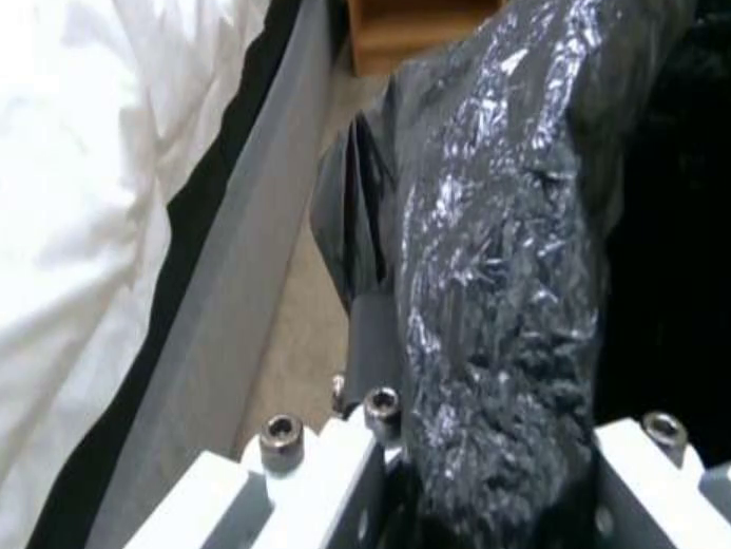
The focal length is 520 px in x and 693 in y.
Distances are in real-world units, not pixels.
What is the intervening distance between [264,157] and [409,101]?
0.738 meters

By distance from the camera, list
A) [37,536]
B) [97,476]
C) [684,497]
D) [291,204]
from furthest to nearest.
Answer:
[291,204], [97,476], [37,536], [684,497]

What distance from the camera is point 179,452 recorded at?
0.564m

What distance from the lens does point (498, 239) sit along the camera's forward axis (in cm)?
8.8

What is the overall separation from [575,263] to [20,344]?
319 mm

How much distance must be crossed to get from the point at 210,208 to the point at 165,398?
235 mm

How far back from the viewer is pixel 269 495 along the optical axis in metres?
0.089

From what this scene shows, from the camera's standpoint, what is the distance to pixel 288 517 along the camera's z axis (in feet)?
0.245

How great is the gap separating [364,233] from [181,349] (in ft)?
1.596

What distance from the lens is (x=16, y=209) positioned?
12.06 inches

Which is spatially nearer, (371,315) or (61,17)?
(371,315)

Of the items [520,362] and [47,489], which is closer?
[520,362]

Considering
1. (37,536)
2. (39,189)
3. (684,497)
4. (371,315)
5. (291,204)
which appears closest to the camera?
(684,497)

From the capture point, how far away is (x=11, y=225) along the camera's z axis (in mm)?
302

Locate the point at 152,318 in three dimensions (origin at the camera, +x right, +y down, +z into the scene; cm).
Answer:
(-22.4, 3.5, 55.1)

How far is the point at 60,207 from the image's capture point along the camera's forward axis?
33.5cm

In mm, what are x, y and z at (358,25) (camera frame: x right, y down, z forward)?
(-19, -496, 1381)

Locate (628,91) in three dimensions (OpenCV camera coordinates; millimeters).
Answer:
(54, -28, 103)

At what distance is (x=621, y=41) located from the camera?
10.1cm

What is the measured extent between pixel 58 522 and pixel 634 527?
0.447 metres

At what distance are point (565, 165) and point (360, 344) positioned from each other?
0.172ft

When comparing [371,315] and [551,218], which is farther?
[371,315]

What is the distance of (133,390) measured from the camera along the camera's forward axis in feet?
1.673
